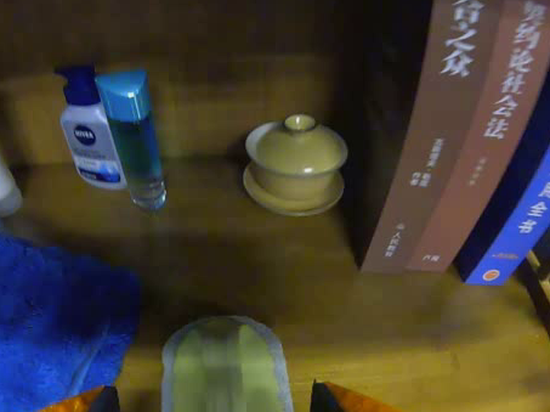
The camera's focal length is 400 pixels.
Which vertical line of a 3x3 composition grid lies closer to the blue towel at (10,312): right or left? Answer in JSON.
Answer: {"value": "left"}
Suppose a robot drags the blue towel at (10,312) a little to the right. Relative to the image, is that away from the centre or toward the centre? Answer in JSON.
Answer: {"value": "toward the centre"}
